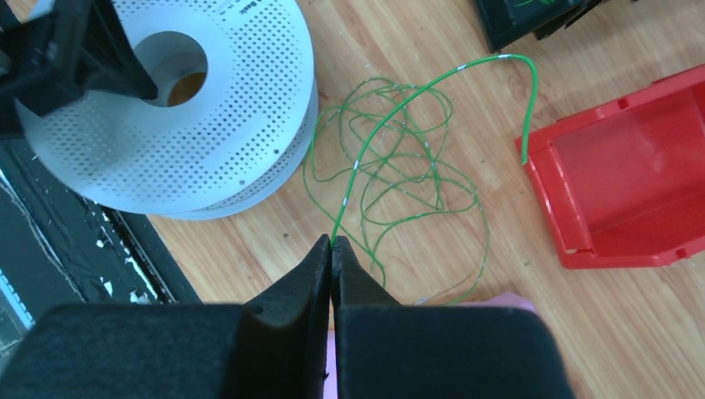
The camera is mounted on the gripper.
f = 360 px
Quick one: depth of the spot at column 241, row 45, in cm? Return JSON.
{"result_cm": 24.1}
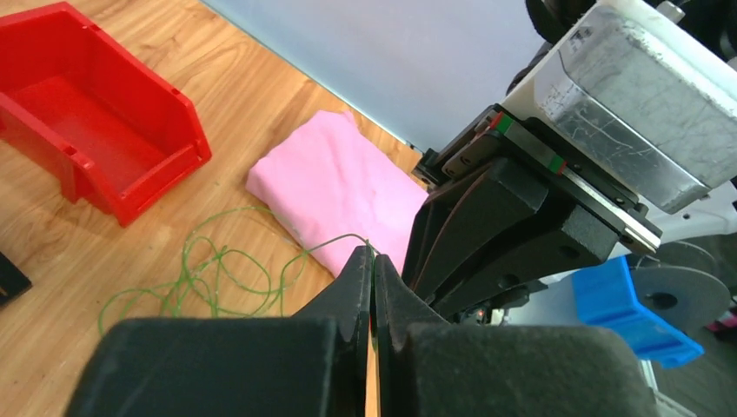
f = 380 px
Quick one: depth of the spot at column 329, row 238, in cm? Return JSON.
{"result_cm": 44.4}
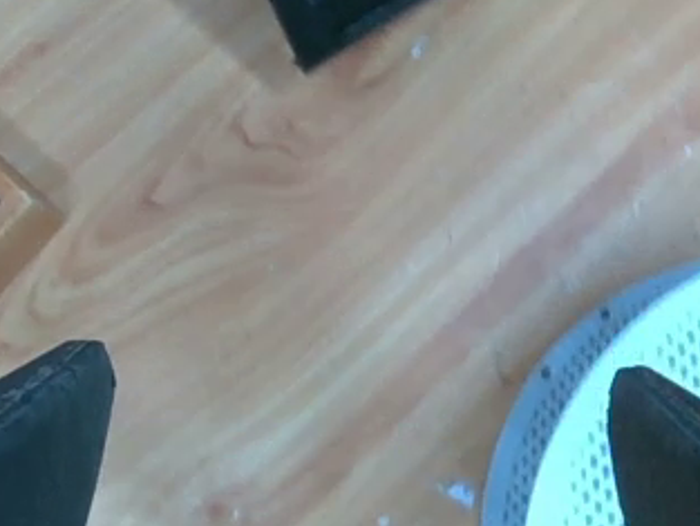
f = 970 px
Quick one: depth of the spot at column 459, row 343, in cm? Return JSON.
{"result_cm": 34.3}
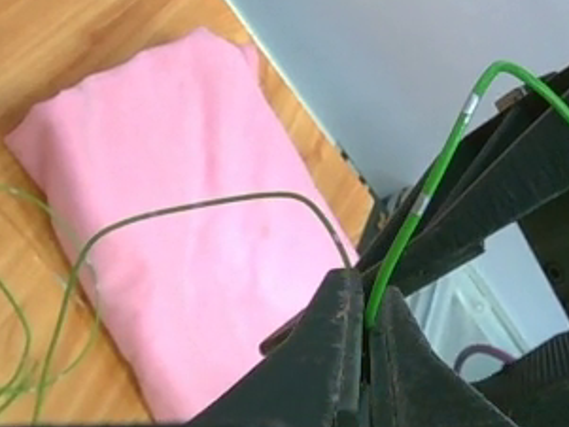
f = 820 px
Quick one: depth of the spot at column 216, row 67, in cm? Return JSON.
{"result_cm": 54.2}
